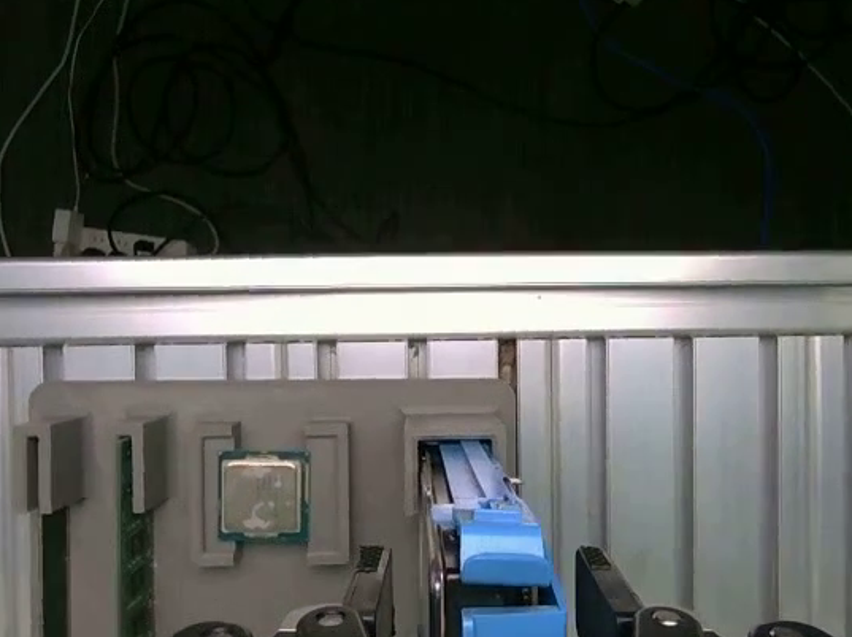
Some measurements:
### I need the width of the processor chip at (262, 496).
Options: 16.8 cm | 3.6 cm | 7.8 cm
3.6 cm

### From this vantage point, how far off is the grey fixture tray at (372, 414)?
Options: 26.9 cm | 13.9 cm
26.9 cm

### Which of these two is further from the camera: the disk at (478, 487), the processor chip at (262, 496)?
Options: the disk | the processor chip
the processor chip

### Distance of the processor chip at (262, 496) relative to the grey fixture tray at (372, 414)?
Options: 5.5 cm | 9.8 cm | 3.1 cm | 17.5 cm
5.5 cm

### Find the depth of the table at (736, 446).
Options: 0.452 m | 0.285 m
0.285 m

